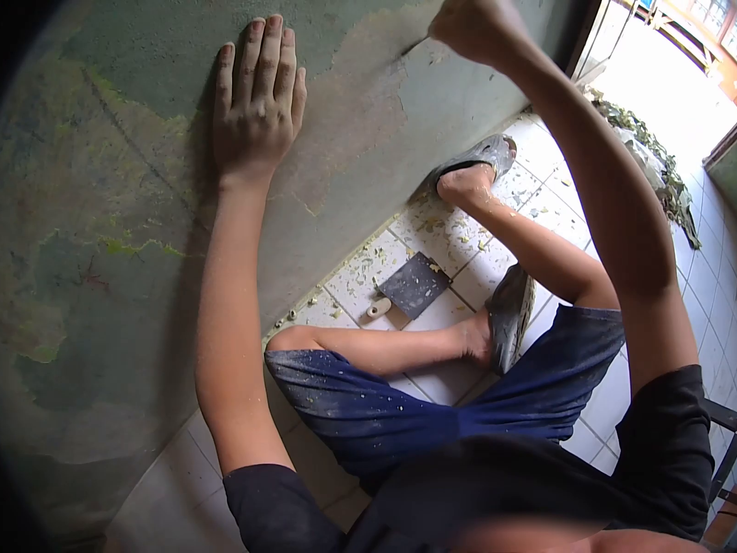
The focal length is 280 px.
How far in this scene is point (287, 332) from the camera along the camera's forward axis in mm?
563

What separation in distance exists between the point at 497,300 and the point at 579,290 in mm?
178

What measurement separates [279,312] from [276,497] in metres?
0.500

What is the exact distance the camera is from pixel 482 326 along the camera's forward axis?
553 mm

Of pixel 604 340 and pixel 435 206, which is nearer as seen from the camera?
pixel 604 340

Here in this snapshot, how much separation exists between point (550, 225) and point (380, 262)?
1.548 feet

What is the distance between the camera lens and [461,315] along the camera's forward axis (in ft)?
2.024

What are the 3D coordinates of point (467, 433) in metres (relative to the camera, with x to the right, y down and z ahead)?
(0.162, 0.269, 0.408)

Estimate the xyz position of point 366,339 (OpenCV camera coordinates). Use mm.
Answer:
(-6, 125, 552)

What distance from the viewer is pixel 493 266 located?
2.103ft

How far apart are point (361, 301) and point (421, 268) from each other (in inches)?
6.36

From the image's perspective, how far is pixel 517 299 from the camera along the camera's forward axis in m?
0.520

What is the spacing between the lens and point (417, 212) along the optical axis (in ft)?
2.323

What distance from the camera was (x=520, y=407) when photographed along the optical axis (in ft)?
1.324

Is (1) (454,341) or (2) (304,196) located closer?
(2) (304,196)

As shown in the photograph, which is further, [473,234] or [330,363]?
[473,234]

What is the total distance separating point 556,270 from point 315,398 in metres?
0.515

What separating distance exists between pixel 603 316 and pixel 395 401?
0.413 metres

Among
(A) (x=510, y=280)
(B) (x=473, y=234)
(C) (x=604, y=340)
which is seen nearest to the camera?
(C) (x=604, y=340)

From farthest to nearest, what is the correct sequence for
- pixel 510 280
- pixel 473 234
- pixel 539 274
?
pixel 473 234 → pixel 510 280 → pixel 539 274

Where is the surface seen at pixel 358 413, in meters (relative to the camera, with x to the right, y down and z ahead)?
(-0.022, 0.249, 0.476)

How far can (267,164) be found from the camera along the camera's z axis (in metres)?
0.267

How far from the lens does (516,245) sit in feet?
1.731
